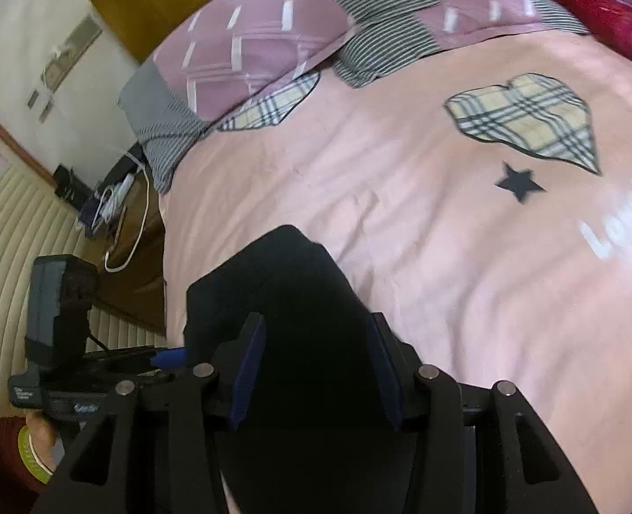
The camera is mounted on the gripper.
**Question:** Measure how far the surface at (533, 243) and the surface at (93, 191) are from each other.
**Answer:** Approx. 105.1 centimeters

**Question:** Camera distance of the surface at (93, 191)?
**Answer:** Approx. 66.7 centimeters

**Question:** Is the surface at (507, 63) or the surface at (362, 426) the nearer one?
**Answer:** The surface at (362, 426)

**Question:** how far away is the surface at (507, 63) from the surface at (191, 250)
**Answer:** Approx. 46.9 centimeters

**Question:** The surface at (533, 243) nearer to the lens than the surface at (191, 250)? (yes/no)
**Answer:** Yes

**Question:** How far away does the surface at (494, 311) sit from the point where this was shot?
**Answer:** Approx. 14.7 centimeters

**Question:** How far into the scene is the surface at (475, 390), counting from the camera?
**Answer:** Approx. 7.3 centimeters

